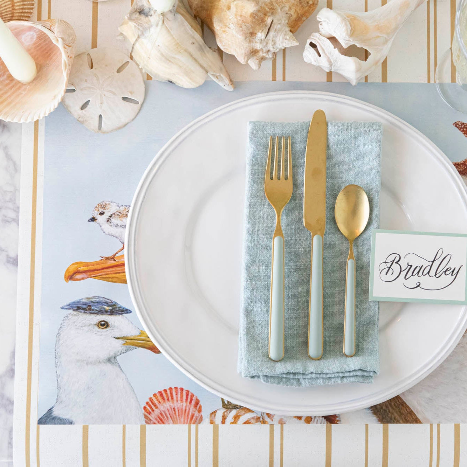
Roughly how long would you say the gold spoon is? 161 mm
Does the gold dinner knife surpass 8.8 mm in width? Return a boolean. true
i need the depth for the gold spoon 589 mm
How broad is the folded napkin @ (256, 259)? 119 mm
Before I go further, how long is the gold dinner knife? 234 mm
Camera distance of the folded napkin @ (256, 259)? 587 mm
